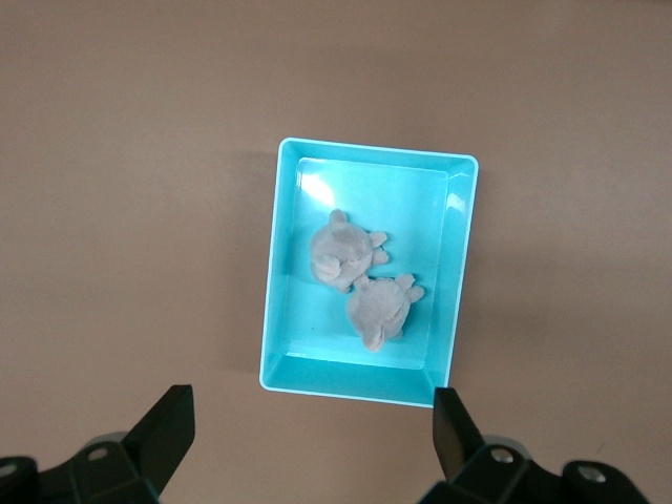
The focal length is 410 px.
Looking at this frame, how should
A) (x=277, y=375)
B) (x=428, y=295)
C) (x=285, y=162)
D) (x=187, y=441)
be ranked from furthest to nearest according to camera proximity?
(x=428, y=295)
(x=277, y=375)
(x=285, y=162)
(x=187, y=441)

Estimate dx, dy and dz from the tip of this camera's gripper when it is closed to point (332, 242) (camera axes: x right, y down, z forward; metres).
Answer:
(0.001, -0.081, 0.376)

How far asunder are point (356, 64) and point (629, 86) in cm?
38.7

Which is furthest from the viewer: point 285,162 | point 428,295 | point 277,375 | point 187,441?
point 428,295

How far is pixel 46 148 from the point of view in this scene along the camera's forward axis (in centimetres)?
59.9

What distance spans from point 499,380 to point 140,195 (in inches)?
24.05

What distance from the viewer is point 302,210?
1.973 feet

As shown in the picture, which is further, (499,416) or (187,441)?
(499,416)

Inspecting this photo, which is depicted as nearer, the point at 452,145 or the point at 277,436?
the point at 452,145

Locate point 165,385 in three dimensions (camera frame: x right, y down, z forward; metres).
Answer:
(-0.273, 0.203, 0.635)

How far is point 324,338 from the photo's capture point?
622 mm

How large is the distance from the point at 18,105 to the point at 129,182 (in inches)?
7.66

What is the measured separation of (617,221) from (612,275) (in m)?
0.081

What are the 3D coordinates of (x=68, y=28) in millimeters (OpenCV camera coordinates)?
(-388, -327, 579)

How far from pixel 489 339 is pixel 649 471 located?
330 mm

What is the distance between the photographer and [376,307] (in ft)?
1.835

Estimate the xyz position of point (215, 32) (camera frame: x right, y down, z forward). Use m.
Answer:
(-0.176, -0.320, 0.575)

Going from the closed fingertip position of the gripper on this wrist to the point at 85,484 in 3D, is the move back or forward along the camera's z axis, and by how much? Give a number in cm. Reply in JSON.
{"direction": "back", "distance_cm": 7.2}

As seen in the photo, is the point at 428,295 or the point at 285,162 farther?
the point at 428,295

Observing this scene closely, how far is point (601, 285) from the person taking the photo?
60.1 cm

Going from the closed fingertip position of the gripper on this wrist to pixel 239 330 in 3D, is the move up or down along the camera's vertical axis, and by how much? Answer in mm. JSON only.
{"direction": "down", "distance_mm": 51}

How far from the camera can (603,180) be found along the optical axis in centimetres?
58.4

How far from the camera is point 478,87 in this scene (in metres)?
0.575

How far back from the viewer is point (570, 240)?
0.595 m

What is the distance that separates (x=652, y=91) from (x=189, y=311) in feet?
2.439

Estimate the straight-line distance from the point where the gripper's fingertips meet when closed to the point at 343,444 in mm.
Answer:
529

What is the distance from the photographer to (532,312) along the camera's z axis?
0.608 meters
